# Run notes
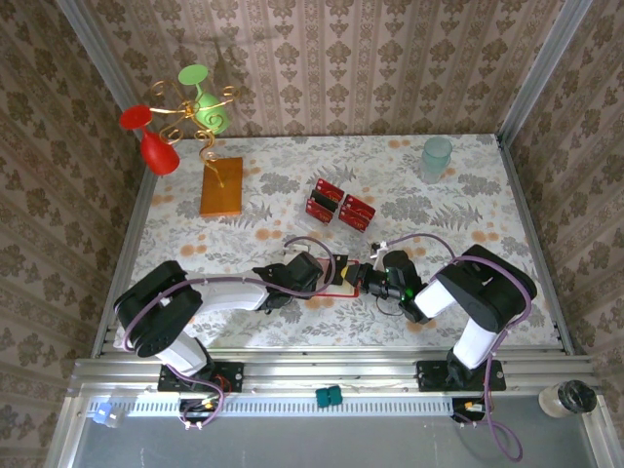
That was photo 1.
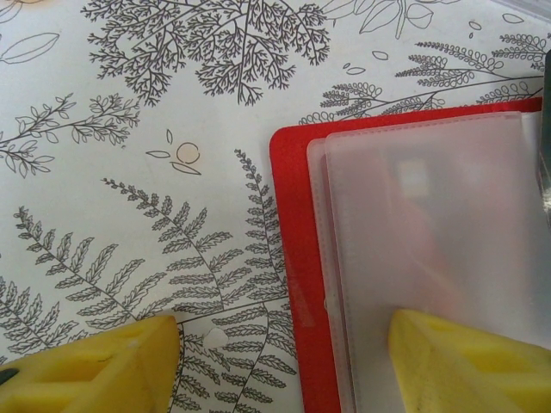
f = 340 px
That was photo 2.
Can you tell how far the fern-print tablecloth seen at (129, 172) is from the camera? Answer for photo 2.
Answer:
10.7 cm
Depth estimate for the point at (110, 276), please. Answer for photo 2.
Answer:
10.3 cm
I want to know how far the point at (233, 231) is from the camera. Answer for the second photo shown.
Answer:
10.4 cm
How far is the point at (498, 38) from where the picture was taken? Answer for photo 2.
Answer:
11.3 cm
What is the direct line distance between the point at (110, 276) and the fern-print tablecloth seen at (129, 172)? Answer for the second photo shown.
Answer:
3.3 cm
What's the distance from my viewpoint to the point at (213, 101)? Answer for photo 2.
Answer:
11.1 cm
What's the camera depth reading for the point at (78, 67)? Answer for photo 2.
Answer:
11.3 cm
